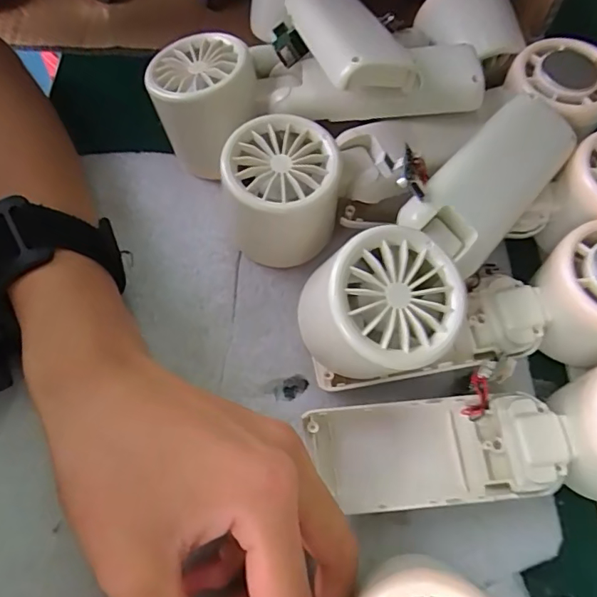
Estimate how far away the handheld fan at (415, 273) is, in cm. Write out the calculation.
Edges: (315, 359), (574, 132)
Real size ≈ 15.7 cm
Size in pixels = √((574 − 315)² + (359 − 132)²) = 344 px
Focal length ≈ 480 px
Distance = focal length × real size / size in pixels = 480 × 15.7 / 344 = 21.9 cm
